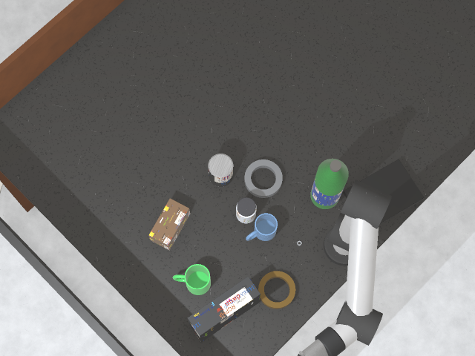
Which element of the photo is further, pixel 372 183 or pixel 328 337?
pixel 372 183

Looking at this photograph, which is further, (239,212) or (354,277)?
(239,212)

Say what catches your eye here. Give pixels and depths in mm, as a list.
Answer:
- mug (196, 279): 2773 mm
- box (169, 224): 2748 mm

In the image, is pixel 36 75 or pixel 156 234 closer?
pixel 156 234

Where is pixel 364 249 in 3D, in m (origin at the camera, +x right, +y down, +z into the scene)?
(0.316, 0.179, 2.347)

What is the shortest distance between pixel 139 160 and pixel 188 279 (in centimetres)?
40.0

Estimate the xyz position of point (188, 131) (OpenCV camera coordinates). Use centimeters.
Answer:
(-15.0, -14.3, 290.5)

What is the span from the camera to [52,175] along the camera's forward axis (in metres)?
2.863

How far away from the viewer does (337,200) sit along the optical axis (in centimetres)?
278.8

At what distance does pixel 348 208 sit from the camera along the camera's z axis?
7.618 ft

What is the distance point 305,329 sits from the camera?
365.1cm

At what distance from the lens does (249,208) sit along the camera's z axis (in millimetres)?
2738

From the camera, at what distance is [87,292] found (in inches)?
145.15

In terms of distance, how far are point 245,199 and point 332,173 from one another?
0.997ft

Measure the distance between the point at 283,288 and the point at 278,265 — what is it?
70 mm

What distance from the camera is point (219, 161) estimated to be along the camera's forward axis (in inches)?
108.82

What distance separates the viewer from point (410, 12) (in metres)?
3.023

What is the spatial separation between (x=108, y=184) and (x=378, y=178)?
81.9 cm
